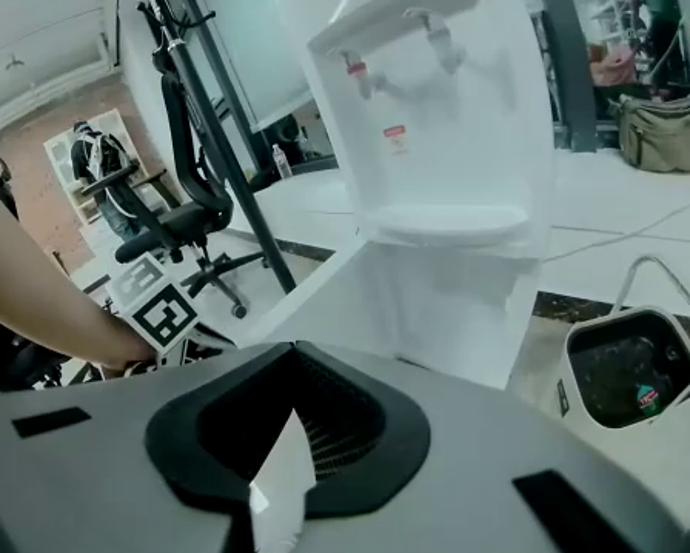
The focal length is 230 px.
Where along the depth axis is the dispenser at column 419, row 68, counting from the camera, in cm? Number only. 22
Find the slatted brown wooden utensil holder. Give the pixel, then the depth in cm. No slatted brown wooden utensil holder in view.
